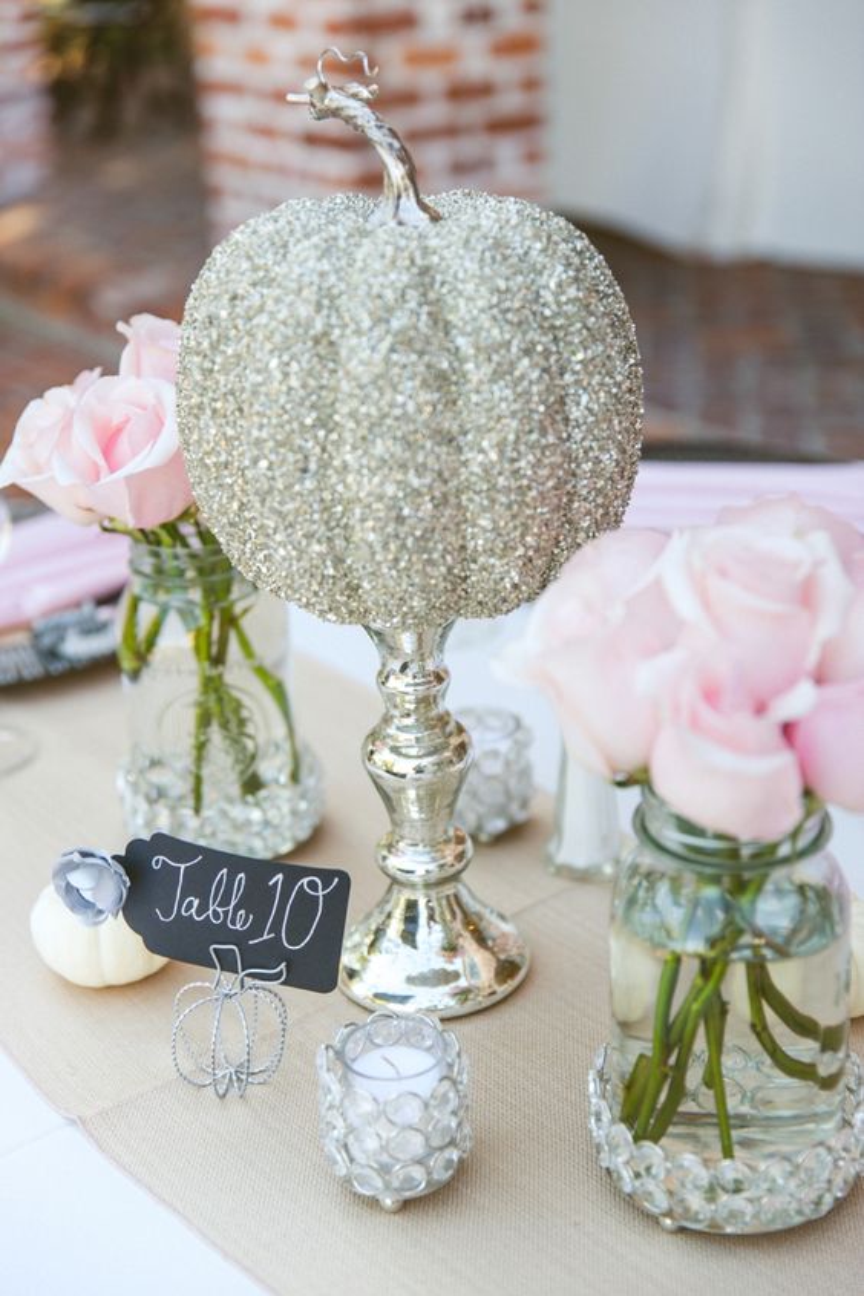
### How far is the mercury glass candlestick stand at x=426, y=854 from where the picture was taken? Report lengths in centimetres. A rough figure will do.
116 centimetres.

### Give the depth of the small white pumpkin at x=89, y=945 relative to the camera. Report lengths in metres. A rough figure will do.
1.17 metres.

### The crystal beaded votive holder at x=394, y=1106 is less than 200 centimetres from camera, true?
Yes.

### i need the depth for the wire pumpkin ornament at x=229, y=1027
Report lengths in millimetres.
1153 millimetres.

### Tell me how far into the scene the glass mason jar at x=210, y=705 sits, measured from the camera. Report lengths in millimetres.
1267 millimetres.

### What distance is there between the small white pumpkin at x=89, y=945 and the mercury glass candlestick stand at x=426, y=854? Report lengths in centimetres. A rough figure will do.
16 centimetres.

